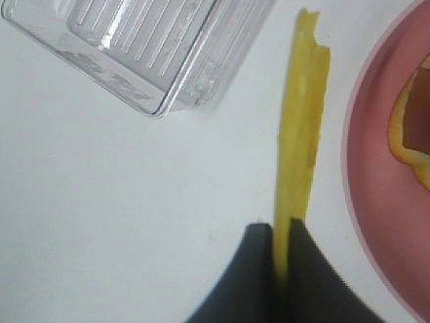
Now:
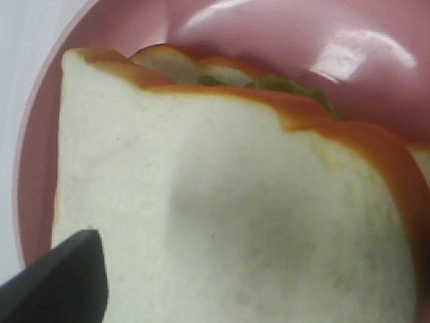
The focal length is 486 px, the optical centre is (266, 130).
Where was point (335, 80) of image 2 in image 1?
out of view
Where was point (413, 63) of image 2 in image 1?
out of view
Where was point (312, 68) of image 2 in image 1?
out of view
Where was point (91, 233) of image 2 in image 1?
on the gripper
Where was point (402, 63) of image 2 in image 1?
out of view
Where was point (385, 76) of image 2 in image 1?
out of view
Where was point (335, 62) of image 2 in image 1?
out of view
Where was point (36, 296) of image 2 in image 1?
on the gripper
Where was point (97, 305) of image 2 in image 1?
on the gripper
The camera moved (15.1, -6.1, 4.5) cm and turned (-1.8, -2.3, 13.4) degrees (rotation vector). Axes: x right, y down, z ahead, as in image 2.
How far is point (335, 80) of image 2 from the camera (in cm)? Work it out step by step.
In image 1: out of view, so can't triangulate
Estimated depth ≈ 18.5 cm
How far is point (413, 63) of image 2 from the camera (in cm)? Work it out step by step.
In image 1: out of view, so can't triangulate
Estimated depth ≈ 17.2 cm
